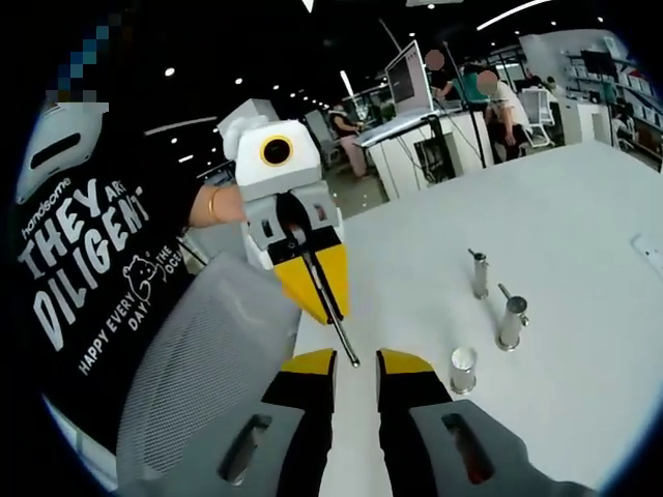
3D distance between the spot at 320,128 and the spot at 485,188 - 200.2 inches.
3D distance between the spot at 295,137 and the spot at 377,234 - 12.4 inches.
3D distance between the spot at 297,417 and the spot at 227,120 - 202.4 inches.
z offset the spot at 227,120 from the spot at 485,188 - 123.1 inches.
